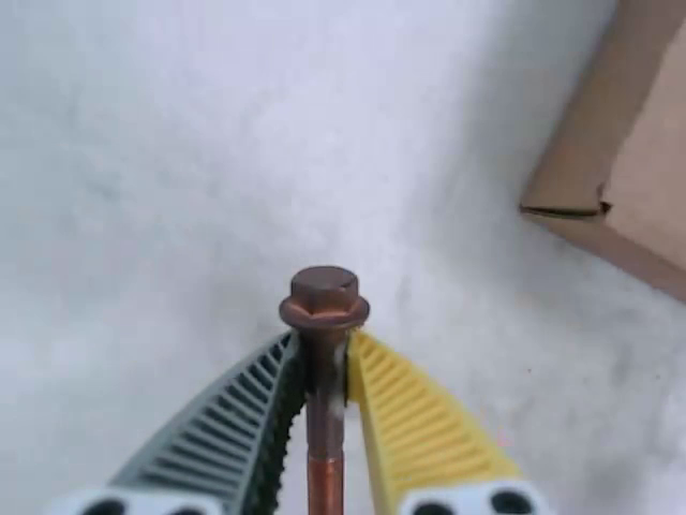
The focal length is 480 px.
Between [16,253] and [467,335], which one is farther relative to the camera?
[467,335]

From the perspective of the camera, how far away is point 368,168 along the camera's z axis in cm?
14.8

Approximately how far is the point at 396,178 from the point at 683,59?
0.254 ft

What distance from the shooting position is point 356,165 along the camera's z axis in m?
0.148

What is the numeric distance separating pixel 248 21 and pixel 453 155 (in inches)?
2.86

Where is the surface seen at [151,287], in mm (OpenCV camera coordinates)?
(-56, 8, 141)

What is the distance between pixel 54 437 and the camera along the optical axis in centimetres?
13.9

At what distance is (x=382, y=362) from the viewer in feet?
0.363

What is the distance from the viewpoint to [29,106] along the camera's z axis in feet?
0.435

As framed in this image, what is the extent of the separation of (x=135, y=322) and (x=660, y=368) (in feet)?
0.571

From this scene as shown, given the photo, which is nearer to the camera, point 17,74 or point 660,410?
point 17,74

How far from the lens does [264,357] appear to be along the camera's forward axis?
0.111 metres

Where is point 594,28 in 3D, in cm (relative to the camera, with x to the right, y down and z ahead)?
(8.1, -7.4, 15.7)

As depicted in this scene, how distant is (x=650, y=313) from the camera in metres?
0.167

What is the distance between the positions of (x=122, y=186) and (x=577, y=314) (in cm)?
14.8

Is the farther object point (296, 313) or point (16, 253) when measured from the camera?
point (16, 253)

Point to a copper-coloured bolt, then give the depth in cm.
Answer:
(324,302), 10.9 cm

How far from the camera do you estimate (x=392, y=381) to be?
105mm
